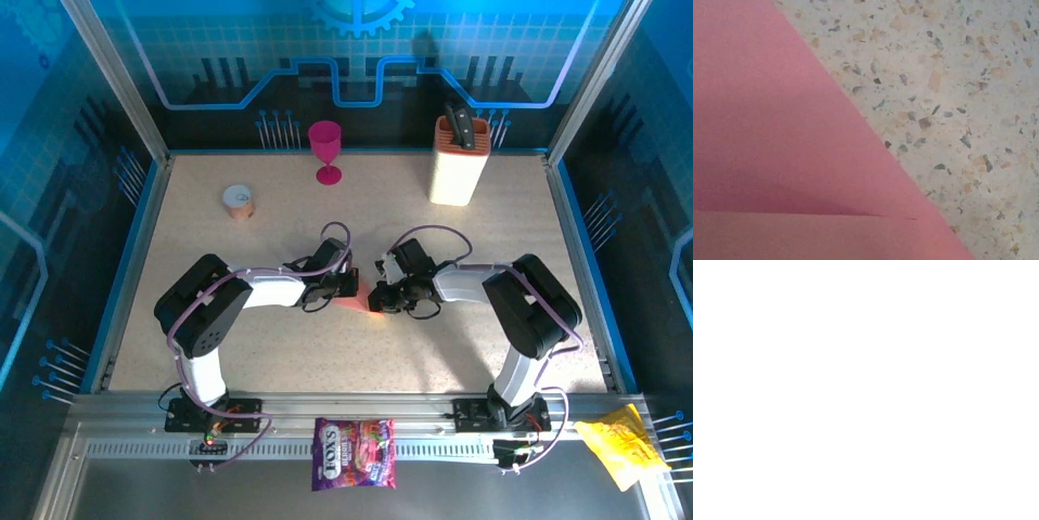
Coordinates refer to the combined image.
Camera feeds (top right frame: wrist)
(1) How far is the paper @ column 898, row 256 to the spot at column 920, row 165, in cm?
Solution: around 2.3 cm
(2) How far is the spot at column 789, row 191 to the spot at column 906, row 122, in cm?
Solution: around 3.3 cm
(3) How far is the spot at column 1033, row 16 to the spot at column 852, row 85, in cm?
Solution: around 6.1 cm
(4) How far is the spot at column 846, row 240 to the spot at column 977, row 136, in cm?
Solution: around 4.5 cm
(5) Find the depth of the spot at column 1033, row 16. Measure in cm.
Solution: around 11.8 cm
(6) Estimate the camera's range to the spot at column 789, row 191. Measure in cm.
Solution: around 8.7 cm
